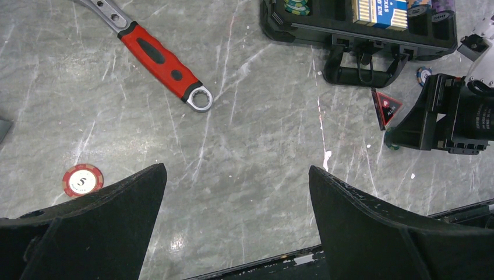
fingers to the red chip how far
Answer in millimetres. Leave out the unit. 221
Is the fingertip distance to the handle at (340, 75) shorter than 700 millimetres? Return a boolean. true
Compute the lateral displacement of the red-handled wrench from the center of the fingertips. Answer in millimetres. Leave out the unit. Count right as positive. -104
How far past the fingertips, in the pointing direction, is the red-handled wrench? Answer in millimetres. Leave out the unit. 185
